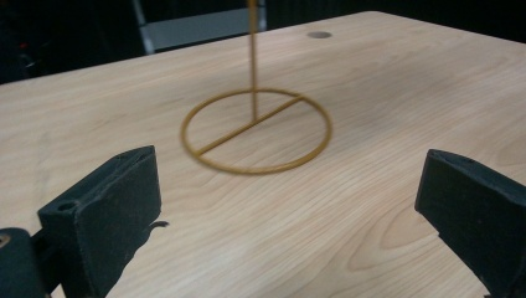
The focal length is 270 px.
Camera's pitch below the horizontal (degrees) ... 38°
